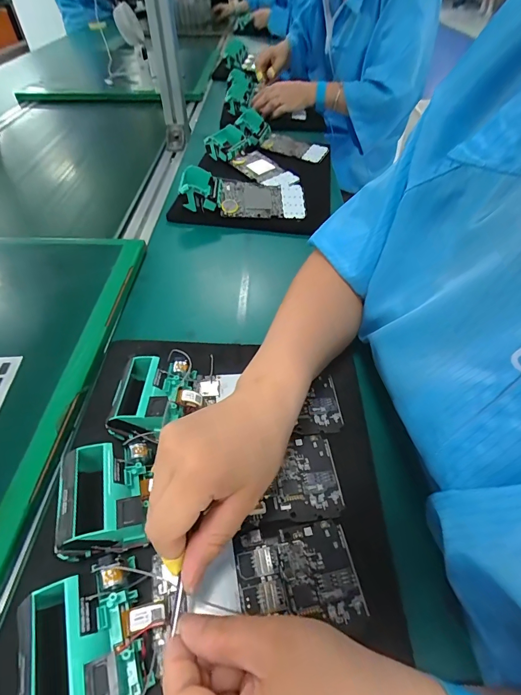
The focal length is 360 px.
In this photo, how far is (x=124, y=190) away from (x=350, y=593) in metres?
1.235

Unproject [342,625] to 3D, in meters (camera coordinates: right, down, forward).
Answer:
(0.050, 0.170, 0.222)

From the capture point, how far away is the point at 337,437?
310 millimetres

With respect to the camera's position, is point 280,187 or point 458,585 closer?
point 458,585

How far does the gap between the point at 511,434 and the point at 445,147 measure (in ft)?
0.588

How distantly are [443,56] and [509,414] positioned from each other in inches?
36.13

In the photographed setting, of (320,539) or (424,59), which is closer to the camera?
(320,539)

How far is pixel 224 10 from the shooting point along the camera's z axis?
3.908 feet

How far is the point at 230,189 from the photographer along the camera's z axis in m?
0.548

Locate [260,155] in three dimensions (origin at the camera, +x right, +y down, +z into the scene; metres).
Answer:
(0.000, -0.349, 0.662)

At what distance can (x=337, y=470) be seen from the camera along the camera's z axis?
28.8 cm

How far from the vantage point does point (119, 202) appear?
1187 millimetres

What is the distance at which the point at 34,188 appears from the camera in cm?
90.9

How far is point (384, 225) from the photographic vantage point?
28.8 centimetres

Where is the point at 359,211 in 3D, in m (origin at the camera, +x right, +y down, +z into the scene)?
(0.092, -0.126, 0.336)

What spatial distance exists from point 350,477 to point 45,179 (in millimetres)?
1009

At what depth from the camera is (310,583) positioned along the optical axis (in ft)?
0.776

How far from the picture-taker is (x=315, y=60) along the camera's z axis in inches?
34.40

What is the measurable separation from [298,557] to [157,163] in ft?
2.248

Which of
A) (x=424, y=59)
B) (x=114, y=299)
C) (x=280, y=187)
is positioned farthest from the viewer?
(x=424, y=59)

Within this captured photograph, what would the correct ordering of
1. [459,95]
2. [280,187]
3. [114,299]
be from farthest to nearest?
[280,187] > [114,299] > [459,95]

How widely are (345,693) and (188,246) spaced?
48.7cm

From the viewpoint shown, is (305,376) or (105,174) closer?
(305,376)
